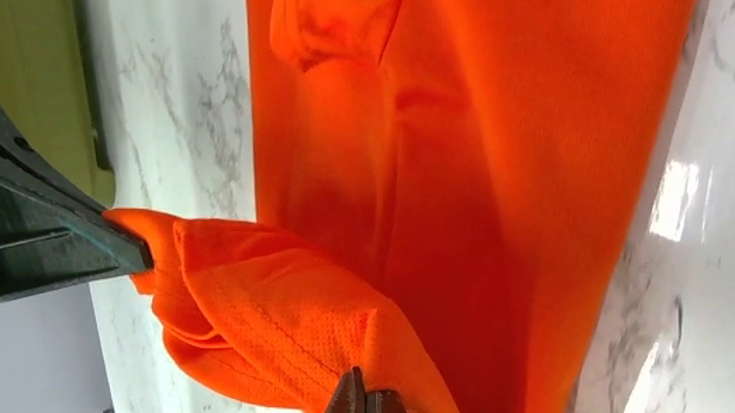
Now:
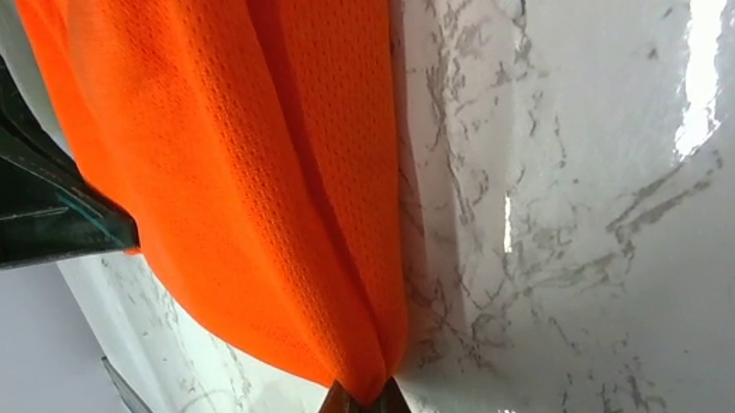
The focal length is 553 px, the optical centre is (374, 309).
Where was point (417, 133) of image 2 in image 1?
[592, 368]
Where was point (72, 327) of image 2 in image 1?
[85, 378]
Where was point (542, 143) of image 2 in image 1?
[673, 398]
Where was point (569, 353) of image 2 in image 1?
out of view
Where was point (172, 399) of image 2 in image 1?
out of view
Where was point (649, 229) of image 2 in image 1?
out of view
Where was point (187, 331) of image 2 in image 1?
out of view
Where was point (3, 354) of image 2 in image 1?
[16, 393]
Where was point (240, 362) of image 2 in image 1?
out of view
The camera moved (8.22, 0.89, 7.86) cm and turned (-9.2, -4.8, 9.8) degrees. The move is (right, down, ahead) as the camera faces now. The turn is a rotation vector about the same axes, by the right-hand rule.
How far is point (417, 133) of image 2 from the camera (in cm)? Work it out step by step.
Match in image 1: (592, 368)
Lens distortion: small
With the camera's turn undone = (592, 368) rotated by (9.2, 4.8, -9.8) degrees = (647, 236)
Shift in x = 647 − 417 = 230 px
Pixels from centre = 647 − 374 = 273 px
Depth = (focal length × move right − pixels from centre × move ahead) / shift = (553 × 8.22 − 273 × 7.86) / 230 = (4545.66 − 2145.78) / 230 = 2399.88 / 230 = 10.4 cm
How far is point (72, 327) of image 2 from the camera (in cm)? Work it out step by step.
Match in image 1: (85, 378)
Lens distortion: small
With the camera's turn undone = (85, 378) rotated by (9.2, 4.8, -9.8) degrees = (152, 330)
Shift in x = 152 − 72 = 80 px
Pixels from centre = 152 − 374 = -222 px
Depth = (focal length × move right − pixels from centre × move ahead) / shift = (553 × 8.22 − (-222) × 7.86) / 80 = (4545.66 − (-1744.92)) / 80 = 6290.58 / 80 = 78.6 cm
